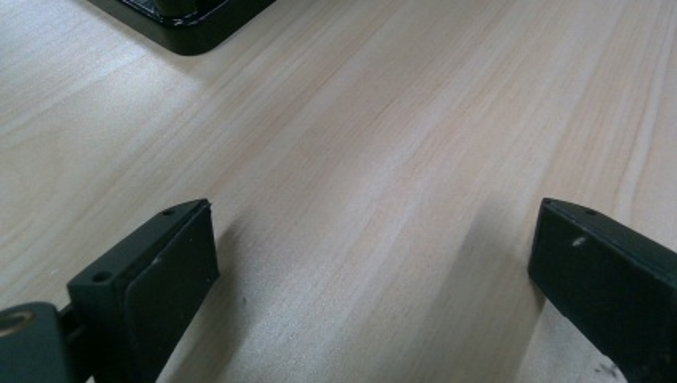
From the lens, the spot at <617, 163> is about 0.117 m away.
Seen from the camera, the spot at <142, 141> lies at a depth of 0.119 m.
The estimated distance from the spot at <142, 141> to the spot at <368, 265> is 0.087 m.
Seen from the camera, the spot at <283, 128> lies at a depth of 0.122 m.
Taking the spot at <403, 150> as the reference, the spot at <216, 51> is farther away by 0.020 m.
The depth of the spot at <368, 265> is 0.100 m.
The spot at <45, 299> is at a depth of 0.095 m.
